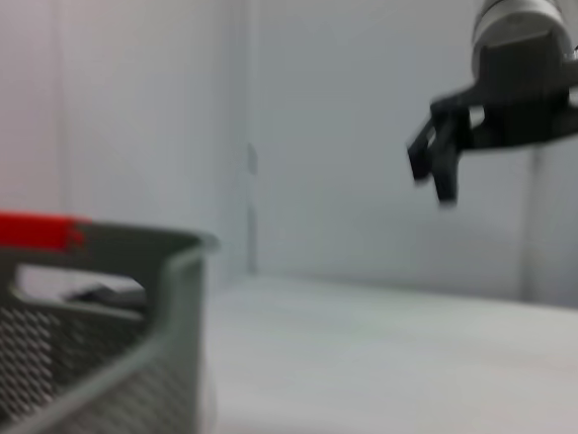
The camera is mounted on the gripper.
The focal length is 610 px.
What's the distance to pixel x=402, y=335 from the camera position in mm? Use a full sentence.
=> The distance between the lens and pixel x=402, y=335 is 691 mm.
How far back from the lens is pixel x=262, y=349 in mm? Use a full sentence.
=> From where the picture was taken, pixel x=262, y=349 is about 654 mm away.
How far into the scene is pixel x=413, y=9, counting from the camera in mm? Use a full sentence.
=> As far as I can tell, pixel x=413, y=9 is 833 mm from the camera.
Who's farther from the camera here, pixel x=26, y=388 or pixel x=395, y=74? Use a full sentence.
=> Between pixel x=26, y=388 and pixel x=395, y=74, the more distant from the lens is pixel x=395, y=74.
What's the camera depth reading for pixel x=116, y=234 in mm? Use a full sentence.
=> The z-distance from the camera to pixel x=116, y=234 is 399 mm.
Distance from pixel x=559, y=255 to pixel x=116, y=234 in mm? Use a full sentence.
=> Measured in 3D, the distance from pixel x=116, y=234 to pixel x=559, y=255 is 630 mm.
